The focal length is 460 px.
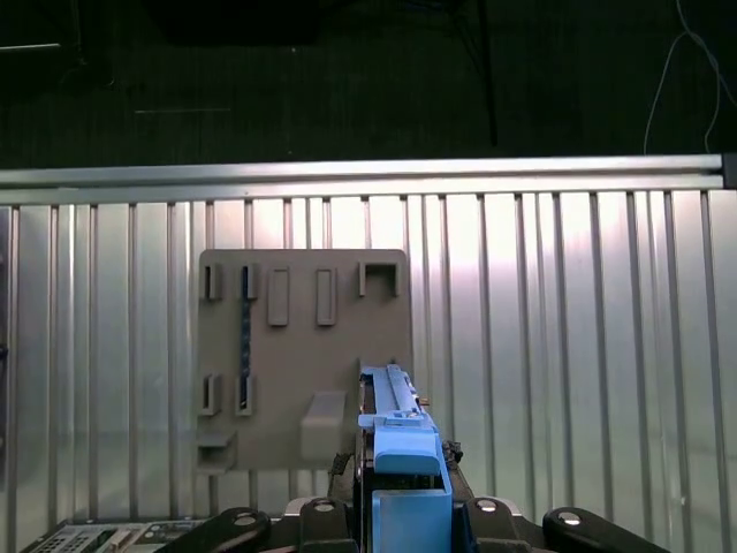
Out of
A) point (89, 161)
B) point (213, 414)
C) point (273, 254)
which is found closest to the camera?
point (213, 414)

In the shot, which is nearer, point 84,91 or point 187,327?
point 187,327

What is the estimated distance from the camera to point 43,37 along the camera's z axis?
1134mm

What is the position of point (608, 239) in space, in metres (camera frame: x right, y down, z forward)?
(0.251, -0.046, 0.471)

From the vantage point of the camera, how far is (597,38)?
1.307 m

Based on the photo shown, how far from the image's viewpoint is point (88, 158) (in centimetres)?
124.5

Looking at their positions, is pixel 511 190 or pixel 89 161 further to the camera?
pixel 89 161

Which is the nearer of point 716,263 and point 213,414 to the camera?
point 213,414

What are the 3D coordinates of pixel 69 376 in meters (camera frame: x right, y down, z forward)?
(-0.298, 0.093, 0.452)

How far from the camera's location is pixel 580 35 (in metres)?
1.304

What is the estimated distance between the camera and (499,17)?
4.247 feet

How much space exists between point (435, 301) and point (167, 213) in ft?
0.942

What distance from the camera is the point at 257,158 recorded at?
1.254 m

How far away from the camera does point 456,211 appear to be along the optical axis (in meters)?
0.470

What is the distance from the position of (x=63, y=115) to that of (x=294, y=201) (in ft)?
3.798

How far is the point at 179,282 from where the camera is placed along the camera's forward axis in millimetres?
459

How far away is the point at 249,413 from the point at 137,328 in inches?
5.73

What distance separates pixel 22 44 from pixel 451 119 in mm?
1115

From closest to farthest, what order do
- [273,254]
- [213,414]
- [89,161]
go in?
1. [213,414]
2. [273,254]
3. [89,161]

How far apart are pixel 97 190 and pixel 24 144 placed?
1.067 m

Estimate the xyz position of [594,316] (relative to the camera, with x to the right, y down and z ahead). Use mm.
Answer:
(234, 34, 467)

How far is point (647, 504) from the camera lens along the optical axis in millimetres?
461

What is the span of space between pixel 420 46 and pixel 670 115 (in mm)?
748
